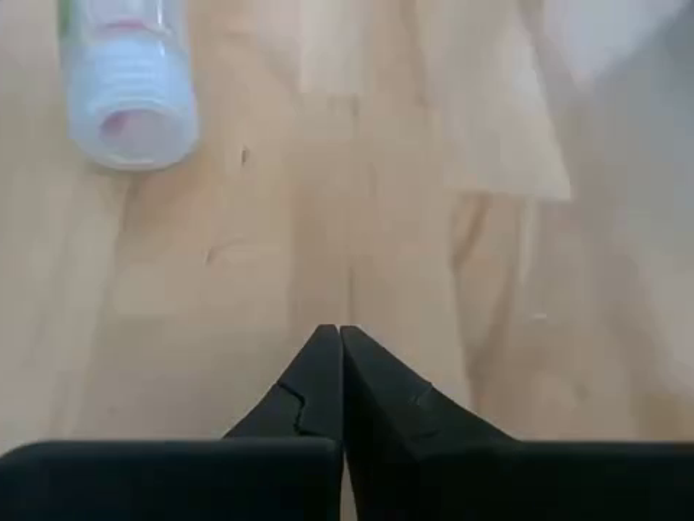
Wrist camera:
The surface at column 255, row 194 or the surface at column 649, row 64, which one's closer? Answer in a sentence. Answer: In the comparison between the surface at column 649, row 64 and the surface at column 255, row 194, the closer to the camera is the surface at column 255, row 194.
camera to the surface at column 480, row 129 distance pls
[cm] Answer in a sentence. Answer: Measured from the camera, the surface at column 480, row 129 is 16.4 centimeters away.
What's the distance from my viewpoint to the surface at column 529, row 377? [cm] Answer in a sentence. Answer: In this image, the depth of the surface at column 529, row 377 is roughly 12.4 centimeters.
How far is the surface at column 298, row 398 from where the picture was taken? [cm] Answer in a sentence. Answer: Seen from the camera, the surface at column 298, row 398 lies at a depth of 6.9 centimeters.
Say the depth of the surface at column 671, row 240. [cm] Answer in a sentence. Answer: Relative to the camera, the surface at column 671, row 240 sits at a depth of 15.7 centimeters.
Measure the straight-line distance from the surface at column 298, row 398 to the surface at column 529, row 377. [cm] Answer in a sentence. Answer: The distance of the surface at column 298, row 398 from the surface at column 529, row 377 is about 7.7 centimeters.
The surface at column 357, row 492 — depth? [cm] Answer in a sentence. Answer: From the lens, the surface at column 357, row 492 is about 8.8 centimeters away.
